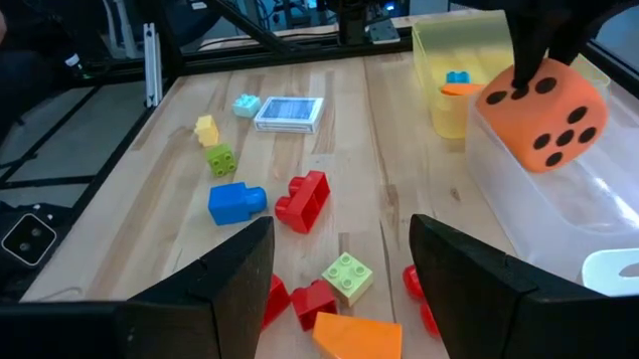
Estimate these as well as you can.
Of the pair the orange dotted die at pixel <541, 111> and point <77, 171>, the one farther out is point <77, 171>.
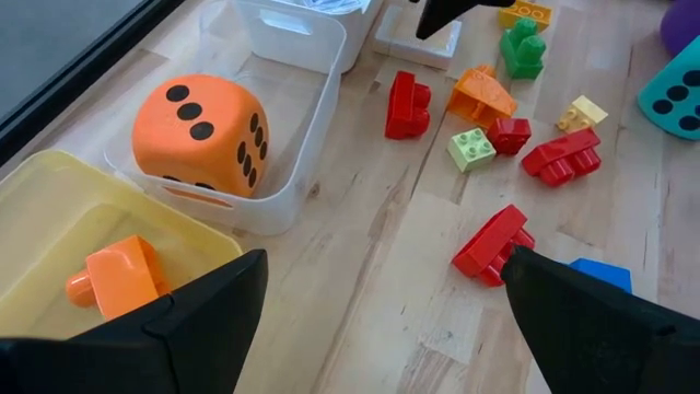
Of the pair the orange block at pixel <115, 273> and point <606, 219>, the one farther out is point <606, 219>.
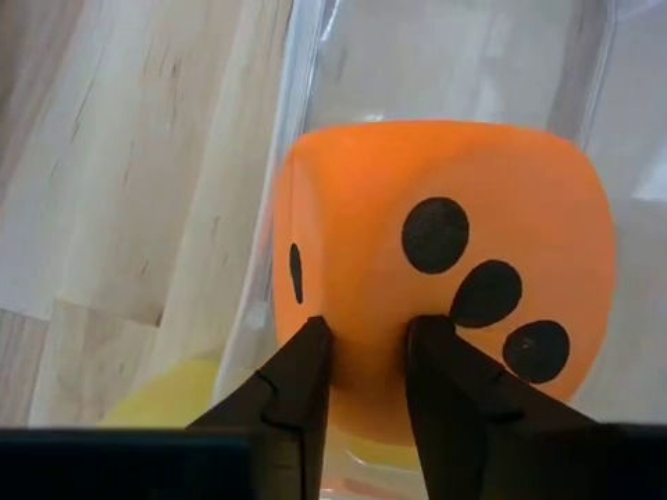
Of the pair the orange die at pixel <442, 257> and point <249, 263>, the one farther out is point <249, 263>.
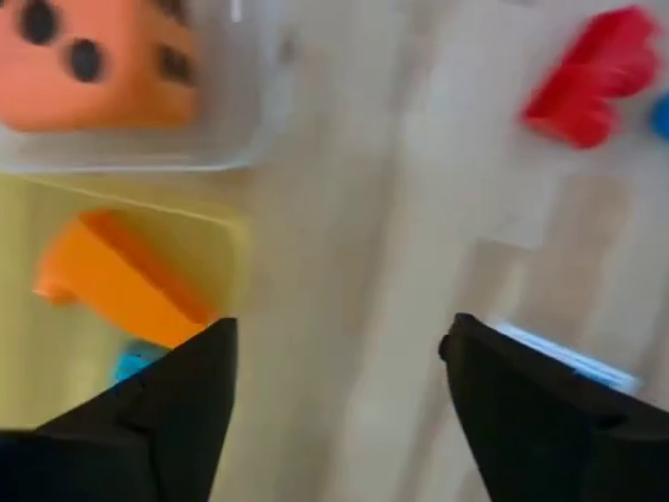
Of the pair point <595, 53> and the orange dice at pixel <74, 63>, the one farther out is point <595, 53>.
